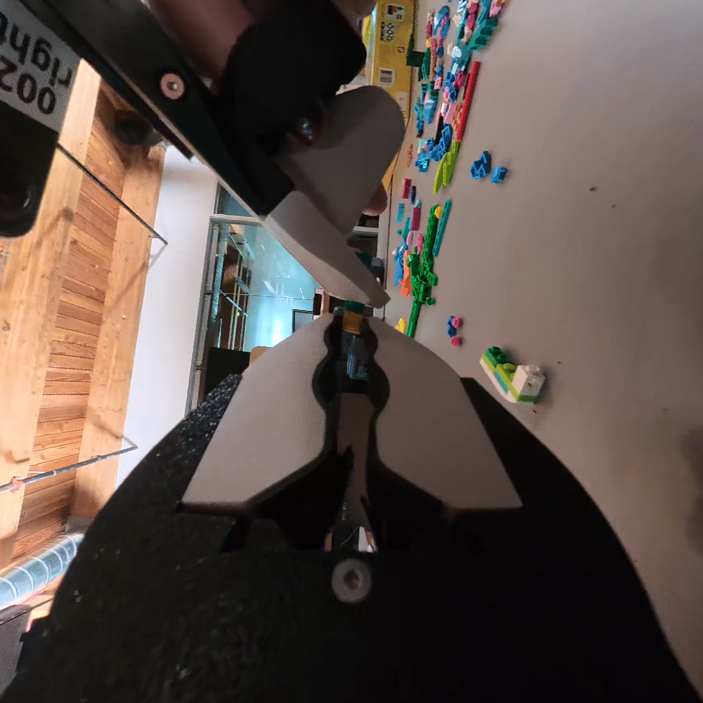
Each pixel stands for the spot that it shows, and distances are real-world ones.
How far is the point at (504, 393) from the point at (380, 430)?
I get 9.9 centimeters.

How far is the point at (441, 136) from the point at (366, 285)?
I get 27.3 centimeters.

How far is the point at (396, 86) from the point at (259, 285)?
I get 393.7 centimeters.

